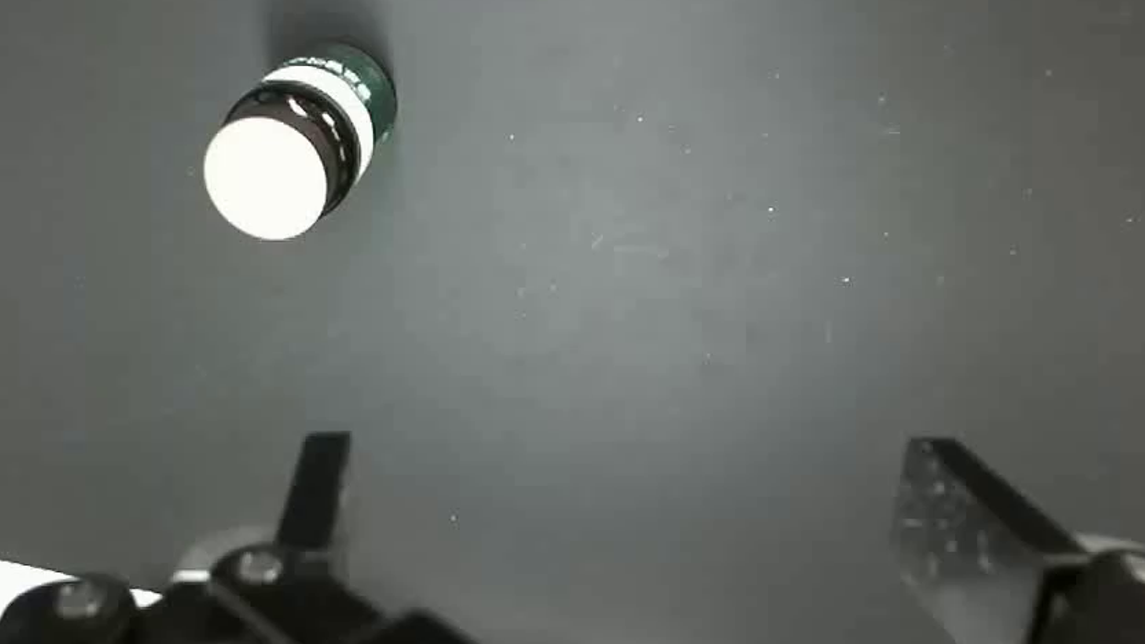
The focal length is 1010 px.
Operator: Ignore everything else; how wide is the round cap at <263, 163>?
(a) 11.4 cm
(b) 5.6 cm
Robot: (b) 5.6 cm
